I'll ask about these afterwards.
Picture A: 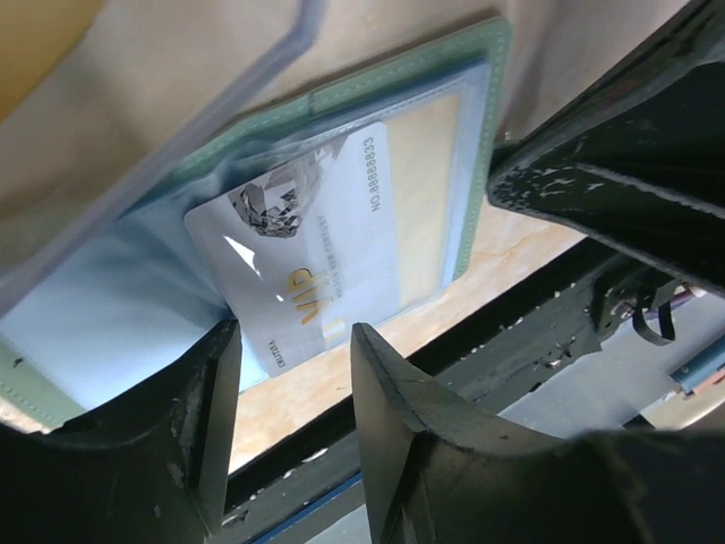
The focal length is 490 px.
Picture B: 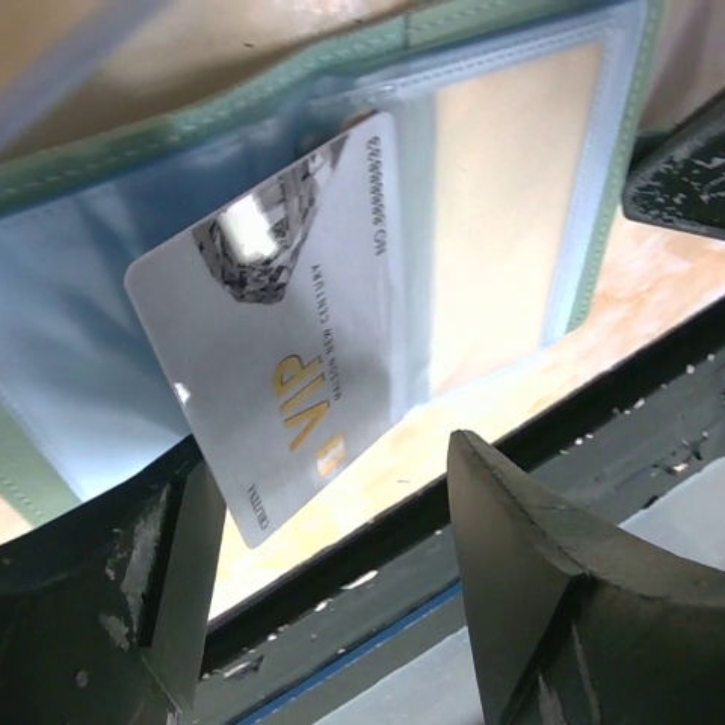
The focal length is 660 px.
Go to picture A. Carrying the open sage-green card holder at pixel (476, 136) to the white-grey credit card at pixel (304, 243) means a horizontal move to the left in the frame.
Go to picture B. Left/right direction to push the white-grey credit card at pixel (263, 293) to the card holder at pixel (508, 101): right.
